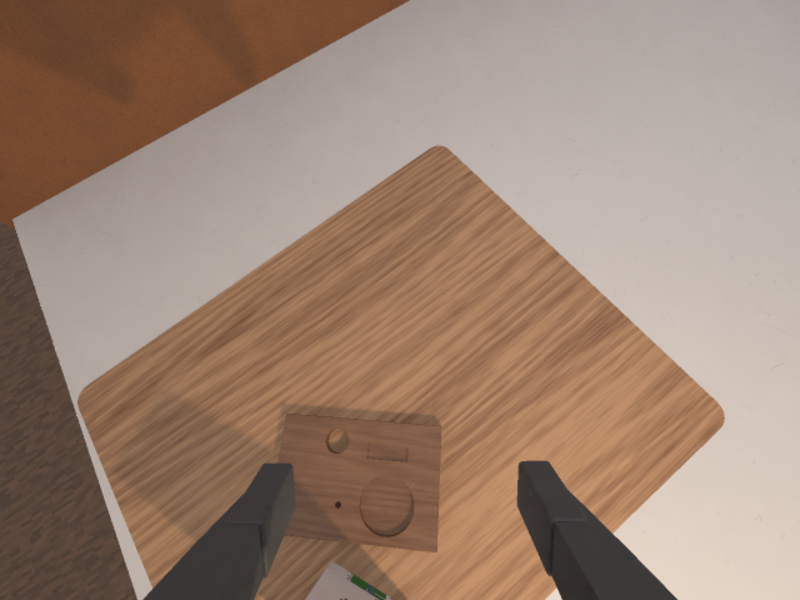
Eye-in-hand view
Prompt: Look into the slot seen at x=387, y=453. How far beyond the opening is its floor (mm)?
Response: Roughly 3 mm.

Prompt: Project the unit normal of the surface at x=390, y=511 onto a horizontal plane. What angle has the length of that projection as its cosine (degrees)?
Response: Roughly 90 degrees.

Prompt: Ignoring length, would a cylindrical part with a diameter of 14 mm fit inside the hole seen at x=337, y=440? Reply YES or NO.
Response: YES.

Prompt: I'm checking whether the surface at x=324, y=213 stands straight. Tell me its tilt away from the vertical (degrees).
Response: Roughly 89 degrees.

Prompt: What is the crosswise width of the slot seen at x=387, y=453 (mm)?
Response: Roughly 13 mm.

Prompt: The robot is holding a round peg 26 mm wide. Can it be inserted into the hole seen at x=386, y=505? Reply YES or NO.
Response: YES.

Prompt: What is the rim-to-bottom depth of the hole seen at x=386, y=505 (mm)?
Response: Roughly 6 mm.

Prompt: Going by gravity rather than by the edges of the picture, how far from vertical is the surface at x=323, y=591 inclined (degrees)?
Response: Roughly 0 degrees.

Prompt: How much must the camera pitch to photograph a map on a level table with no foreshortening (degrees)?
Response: Roughly 19 degrees.

